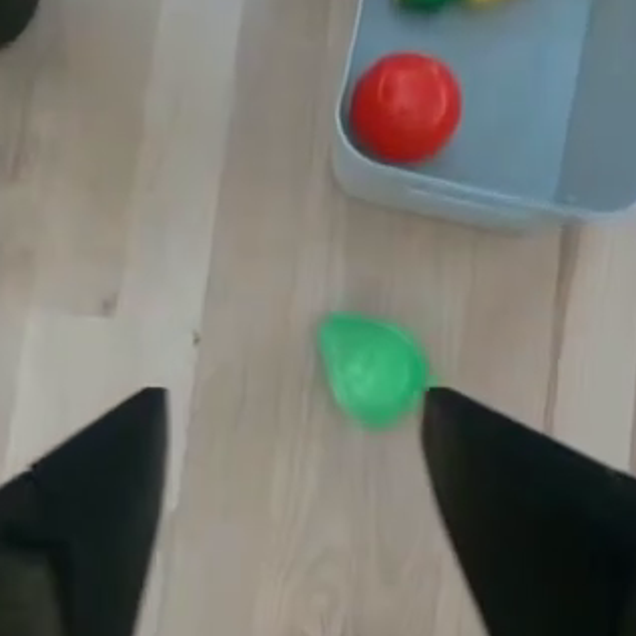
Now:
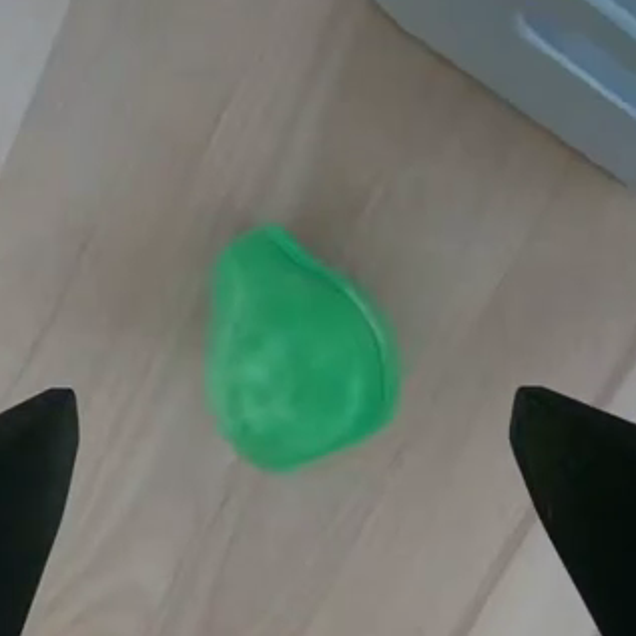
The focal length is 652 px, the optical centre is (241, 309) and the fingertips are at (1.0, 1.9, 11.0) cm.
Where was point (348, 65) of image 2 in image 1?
[348, 226]
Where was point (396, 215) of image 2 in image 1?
[399, 286]
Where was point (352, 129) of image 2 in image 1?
[361, 254]
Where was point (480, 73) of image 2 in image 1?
[412, 209]
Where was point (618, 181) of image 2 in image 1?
[508, 233]
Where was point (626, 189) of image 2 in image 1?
[515, 236]
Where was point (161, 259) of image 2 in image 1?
[290, 345]
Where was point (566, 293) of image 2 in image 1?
[507, 296]
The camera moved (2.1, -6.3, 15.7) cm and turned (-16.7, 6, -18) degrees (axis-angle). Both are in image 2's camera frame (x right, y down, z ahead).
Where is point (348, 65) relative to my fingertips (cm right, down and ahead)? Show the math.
In image 1: (348, 226)
Lens distortion: small, but the point shifts too little to triangulate reliably
Depth by eye ≈ 17.2 cm
Right of the camera = (x - centre x) × depth / focal length = (348 - 241) × 17.2 / 652 = 2.8 cm
Down from the camera = (y - centre y) × depth / focal length = (65 - 309) × 17.2 / 652 = -6.4 cm
Offset = (right, down, depth) - fingertips = (2.8, -6.4, 17.2) - (1.0, 1.9, 11.0) = (1.8, -8.3, 6.2) cm
Would the fingertips close on that exact spot? no
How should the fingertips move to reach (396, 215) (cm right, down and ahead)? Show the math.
In image 1: (399, 286)
Lens distortion: small
With the camera's turn undone = (399, 286) rotated by (16.7, -6, 18) degrees = (364, 136)
Disparity in y = 136 - 215 = -79 px
Pixels from centre = 136 - 309 = -173 px
Depth = (focal length × move down - pixels from centre × move ahead) / disparity = (652 × (-6.3) - (-173) × 15.7) / (-79) = (-4107.6 - (-2716.1)) / (-79) = -1391.5 / (-79) = 17.6 cm
Right of the camera = (x - centre x) × depth / focal length = (396 - 241) × 17.6 / 652 = 4.2 cm
Down from the camera = (y - centre y) × depth / focal length = (215 - 309) × 17.6 / 652 = -2.5 cm
Offset = (right, down, depth) - fingertips = (4.2, -2.5, 17.6) - (1.0, 1.9, 11.0) = (3.2, -4.4, 6.6) cm
Would the fingertips close on that exact spot? no
